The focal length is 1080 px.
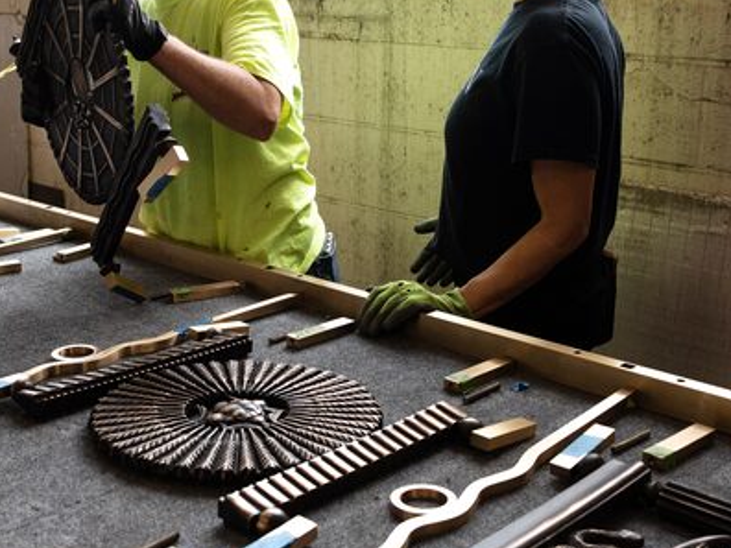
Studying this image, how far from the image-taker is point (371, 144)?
2.94 m

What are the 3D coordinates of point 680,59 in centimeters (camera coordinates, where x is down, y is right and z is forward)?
(-45, 66, 226)

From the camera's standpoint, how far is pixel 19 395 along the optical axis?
4.59 feet

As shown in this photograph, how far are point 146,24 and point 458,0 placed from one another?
112 cm

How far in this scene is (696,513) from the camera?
3.52 feet

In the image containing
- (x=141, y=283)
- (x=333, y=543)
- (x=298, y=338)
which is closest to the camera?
(x=333, y=543)

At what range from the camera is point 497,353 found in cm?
156

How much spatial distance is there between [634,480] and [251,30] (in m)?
1.13

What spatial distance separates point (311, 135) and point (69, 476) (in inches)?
78.8

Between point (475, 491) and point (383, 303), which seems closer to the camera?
point (475, 491)

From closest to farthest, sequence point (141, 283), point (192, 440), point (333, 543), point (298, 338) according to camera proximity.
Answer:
point (333, 543) → point (192, 440) → point (298, 338) → point (141, 283)

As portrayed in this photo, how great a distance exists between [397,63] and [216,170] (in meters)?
0.93

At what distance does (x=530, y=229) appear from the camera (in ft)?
5.66

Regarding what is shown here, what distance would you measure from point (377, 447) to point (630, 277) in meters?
1.35

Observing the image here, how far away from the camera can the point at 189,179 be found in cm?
210

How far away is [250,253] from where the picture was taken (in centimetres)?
203

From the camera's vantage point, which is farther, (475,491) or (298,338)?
(298,338)

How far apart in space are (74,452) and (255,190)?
84cm

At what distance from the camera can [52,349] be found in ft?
5.35

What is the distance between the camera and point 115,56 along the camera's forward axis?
180 centimetres

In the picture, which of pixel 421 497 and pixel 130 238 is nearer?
pixel 421 497

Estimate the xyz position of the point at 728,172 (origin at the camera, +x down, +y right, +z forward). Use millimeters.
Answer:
(-210, 751, 2222)

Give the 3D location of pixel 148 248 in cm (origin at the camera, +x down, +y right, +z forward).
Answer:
(-5, -43, 215)
